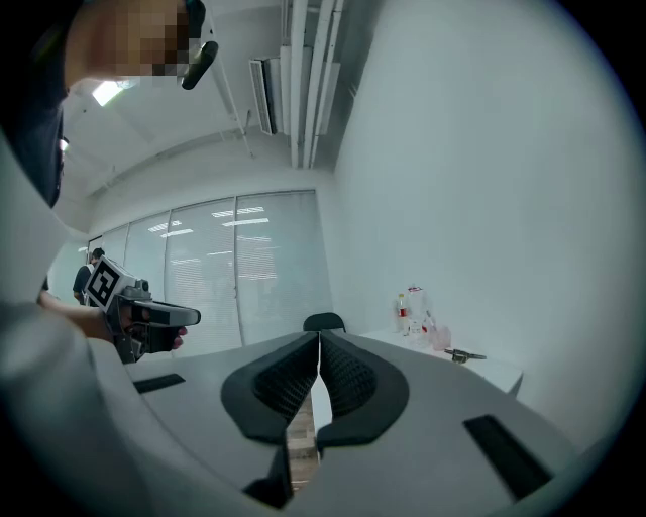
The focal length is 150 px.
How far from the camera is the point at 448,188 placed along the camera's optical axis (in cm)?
46.2

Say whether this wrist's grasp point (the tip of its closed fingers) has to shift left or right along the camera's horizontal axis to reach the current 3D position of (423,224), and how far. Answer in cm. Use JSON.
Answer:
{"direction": "right", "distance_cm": 48.2}

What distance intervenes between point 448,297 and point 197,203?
2.768 meters

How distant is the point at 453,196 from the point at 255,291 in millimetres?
1858

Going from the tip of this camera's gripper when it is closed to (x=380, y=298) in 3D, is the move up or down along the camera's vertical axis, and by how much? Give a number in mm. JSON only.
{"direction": "down", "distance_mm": 261}

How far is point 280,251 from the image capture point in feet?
5.830

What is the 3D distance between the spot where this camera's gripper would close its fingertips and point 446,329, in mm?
732

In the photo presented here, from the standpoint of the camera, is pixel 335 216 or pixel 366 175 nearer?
pixel 366 175

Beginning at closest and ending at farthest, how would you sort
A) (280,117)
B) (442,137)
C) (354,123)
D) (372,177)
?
(442,137) → (372,177) → (354,123) → (280,117)

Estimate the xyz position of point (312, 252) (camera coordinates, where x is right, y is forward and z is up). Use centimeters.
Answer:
(-11.8, 181.6, 4.6)

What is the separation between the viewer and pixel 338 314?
1.665 meters

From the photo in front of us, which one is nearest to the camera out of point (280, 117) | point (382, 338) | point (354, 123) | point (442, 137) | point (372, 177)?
point (442, 137)

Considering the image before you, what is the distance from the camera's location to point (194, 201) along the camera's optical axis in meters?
1.749

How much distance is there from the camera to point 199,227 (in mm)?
1713

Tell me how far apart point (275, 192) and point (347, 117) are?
4.125ft

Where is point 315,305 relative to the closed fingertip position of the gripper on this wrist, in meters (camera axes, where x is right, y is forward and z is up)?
(-0.071, 1.601, -0.506)

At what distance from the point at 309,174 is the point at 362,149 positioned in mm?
1090

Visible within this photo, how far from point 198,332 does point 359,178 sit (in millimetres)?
2514

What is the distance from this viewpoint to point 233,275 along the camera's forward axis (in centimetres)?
166.1

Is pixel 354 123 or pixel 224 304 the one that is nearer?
pixel 354 123

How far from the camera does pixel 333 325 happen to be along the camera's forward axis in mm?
1579

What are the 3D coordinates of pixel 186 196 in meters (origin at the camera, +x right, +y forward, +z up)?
(-2.051, 1.766, 0.912)

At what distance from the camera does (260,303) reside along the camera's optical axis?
1644mm

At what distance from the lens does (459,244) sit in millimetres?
456

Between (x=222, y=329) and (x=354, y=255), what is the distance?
1757 millimetres

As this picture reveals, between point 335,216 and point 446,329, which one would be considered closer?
point 446,329

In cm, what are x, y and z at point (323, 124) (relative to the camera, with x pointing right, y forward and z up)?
(1.4, 140.3, 148.5)
